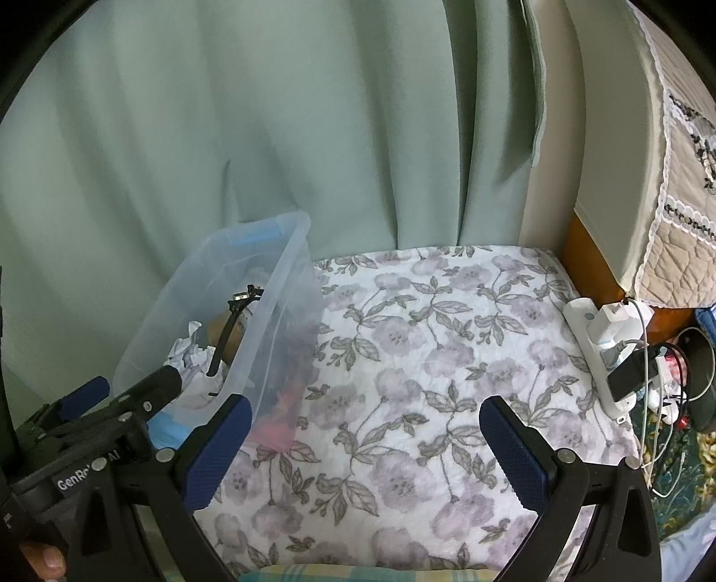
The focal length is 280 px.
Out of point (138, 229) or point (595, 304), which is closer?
point (595, 304)

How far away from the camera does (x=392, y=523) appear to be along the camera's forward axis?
0.745ft

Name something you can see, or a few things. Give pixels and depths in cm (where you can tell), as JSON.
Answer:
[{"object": "white power strip", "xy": [595, 356], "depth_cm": 26.5}, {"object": "quilted cover", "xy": [680, 202]}, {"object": "green curtain", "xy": [269, 134], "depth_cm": 31.5}, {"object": "floral cloth", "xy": [448, 358], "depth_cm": 35.0}]

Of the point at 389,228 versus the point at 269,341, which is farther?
the point at 389,228

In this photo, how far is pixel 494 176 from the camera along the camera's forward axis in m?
0.35

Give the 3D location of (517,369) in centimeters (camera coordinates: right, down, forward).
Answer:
(20.3, 7.0, 31.3)

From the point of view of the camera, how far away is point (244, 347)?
0.712 ft

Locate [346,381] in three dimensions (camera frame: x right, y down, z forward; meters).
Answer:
(-0.021, 0.089, 0.360)

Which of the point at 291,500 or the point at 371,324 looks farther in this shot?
the point at 371,324

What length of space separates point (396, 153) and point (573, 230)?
13.10 inches

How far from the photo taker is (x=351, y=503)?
0.820 ft

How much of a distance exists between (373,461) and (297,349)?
166 mm

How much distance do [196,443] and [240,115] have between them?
0.41 meters

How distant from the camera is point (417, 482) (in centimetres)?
25.4

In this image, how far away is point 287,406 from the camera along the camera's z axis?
303 millimetres

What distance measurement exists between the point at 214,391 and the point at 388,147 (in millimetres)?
420

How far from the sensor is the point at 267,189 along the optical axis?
410 mm

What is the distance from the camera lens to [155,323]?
0.30 metres
